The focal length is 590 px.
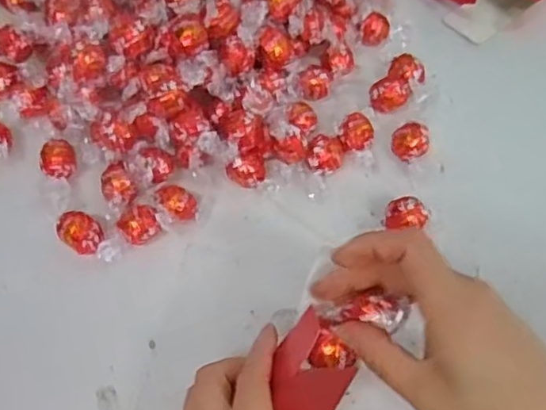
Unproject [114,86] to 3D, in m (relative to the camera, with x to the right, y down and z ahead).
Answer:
(-0.124, -0.092, 0.460)

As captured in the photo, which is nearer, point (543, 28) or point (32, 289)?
point (32, 289)

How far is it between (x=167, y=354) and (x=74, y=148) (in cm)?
18.7

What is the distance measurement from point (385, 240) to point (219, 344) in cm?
17.5

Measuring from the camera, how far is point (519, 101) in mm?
511

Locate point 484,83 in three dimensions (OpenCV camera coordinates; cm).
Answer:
(18.2, -10.4, 51.9)

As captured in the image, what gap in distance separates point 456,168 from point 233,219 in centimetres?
18.6

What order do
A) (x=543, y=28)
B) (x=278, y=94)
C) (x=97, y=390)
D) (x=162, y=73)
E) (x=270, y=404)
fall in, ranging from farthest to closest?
(x=543, y=28) → (x=278, y=94) → (x=162, y=73) → (x=97, y=390) → (x=270, y=404)

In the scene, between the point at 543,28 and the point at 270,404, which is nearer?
the point at 270,404

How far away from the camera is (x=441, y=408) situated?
27.0cm

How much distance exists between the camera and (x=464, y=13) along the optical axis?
0.558 meters

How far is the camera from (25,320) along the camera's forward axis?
0.408 metres

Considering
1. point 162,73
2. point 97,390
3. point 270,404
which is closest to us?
point 270,404

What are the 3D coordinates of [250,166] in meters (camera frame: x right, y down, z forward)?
(-0.017, -0.029, 0.448)

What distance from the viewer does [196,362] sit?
0.398 m

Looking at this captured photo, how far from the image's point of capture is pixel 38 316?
1.343ft

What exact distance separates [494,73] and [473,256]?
17.8cm

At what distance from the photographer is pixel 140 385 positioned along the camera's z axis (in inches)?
15.34

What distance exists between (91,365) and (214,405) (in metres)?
0.126

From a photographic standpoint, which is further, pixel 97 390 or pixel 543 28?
pixel 543 28

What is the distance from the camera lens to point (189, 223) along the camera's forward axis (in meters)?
0.446

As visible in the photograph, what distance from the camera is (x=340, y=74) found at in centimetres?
50.3

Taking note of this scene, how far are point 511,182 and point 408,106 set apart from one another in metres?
0.102
